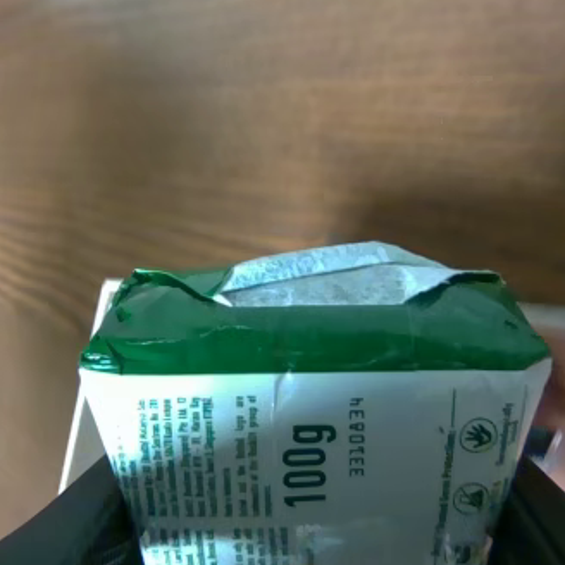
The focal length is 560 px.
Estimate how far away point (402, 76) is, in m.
0.217
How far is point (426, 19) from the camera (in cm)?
21.6
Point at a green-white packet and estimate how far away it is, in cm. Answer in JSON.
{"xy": [314, 379], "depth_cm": 6.2}
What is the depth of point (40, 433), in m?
0.309
